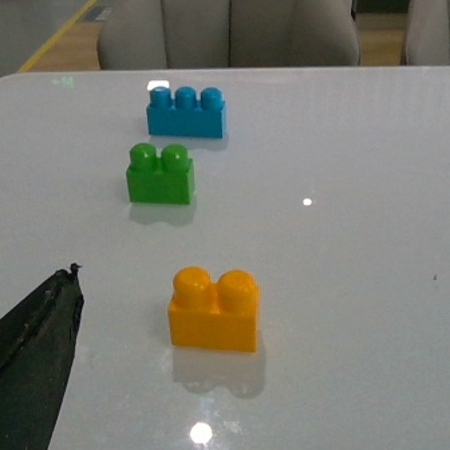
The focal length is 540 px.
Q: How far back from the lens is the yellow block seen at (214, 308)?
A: Roughly 37.7 centimeters from the viewpoint.
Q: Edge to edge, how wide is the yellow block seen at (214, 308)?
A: The yellow block seen at (214, 308): about 6.3 centimeters.
